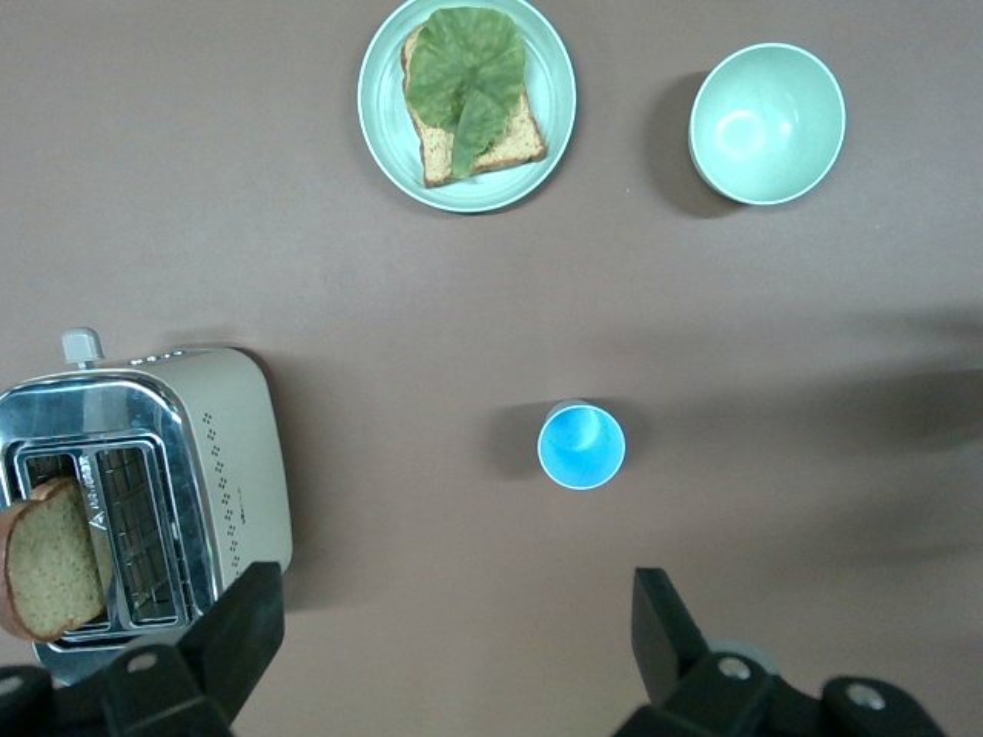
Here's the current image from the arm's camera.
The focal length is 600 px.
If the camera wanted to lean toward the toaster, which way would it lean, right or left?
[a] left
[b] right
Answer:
[a]
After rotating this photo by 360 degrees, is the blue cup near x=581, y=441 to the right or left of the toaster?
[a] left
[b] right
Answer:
[b]
